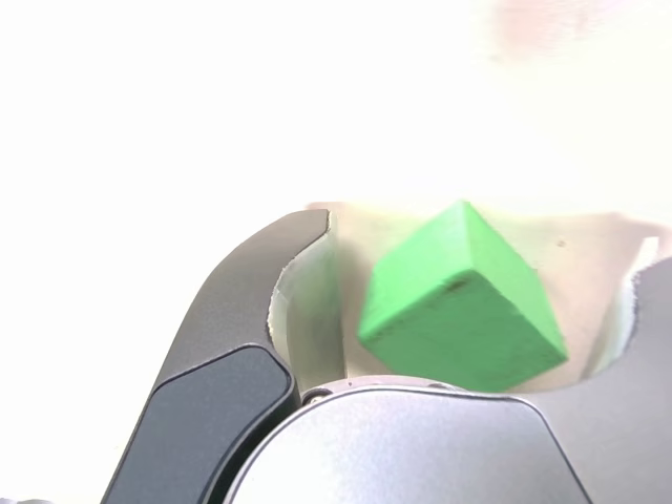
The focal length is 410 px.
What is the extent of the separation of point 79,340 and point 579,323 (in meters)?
0.228

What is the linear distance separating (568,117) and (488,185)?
0.027 meters

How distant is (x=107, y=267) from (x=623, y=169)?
0.193m

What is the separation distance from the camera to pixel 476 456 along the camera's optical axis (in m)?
0.051

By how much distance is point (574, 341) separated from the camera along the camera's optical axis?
0.145 metres

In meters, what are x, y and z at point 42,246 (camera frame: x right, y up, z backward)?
(-0.128, 0.003, -0.179)

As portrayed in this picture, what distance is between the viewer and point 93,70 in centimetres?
13.3

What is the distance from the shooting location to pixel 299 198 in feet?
0.460

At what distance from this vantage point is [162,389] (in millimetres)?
68

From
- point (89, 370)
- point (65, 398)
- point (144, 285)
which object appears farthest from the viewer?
point (65, 398)

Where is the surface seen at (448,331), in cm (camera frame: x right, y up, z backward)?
(3.0, -2.0, -10.6)

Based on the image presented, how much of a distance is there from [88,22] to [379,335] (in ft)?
0.423

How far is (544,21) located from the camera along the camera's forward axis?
10.1 centimetres

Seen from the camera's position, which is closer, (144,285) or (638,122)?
(638,122)

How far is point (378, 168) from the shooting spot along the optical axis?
0.128 m

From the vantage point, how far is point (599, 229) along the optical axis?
0.123 m

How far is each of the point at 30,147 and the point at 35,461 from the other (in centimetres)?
25.8

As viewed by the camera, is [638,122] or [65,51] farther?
[65,51]

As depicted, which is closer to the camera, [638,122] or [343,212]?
[638,122]

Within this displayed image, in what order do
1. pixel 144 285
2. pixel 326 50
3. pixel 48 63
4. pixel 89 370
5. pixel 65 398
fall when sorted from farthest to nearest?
pixel 65 398
pixel 89 370
pixel 144 285
pixel 48 63
pixel 326 50

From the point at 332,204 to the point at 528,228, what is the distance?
0.063m

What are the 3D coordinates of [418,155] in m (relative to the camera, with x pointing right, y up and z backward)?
(0.026, 0.029, -0.124)

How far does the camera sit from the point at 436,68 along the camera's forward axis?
0.363ft
